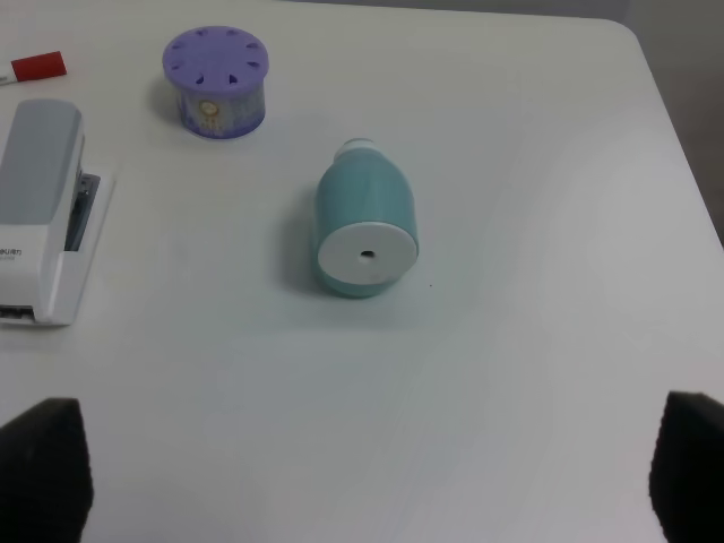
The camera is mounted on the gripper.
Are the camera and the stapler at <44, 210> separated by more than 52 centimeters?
no
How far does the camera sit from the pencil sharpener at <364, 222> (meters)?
around 0.371 meters
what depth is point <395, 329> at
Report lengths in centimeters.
around 43.3 centimeters
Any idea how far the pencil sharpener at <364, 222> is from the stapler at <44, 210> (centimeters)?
around 18.2 centimeters
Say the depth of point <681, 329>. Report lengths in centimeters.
around 44.7 centimeters
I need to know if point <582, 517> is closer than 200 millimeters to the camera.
no
